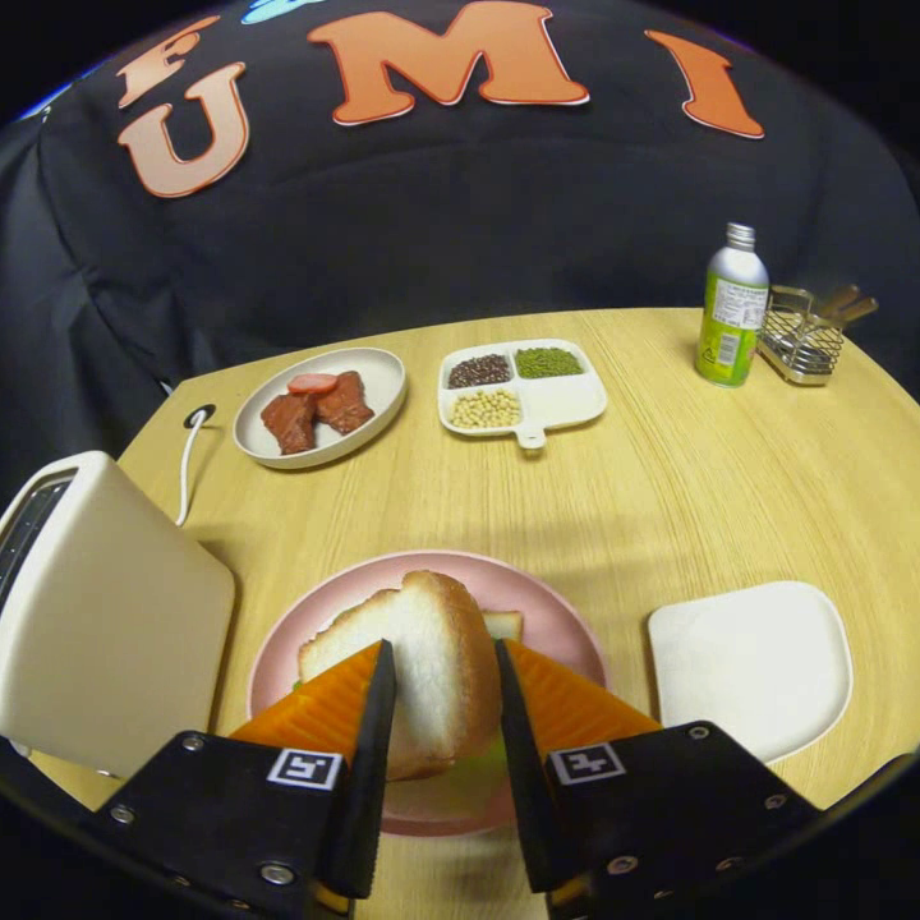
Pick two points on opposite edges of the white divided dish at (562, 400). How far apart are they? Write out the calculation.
Real size: about 16.7 cm
Edges: (438, 394), (606, 394)
Size in pixels = 606 - 438 = 168 px
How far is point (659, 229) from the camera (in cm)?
46.7
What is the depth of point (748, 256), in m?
0.257
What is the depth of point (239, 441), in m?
0.398
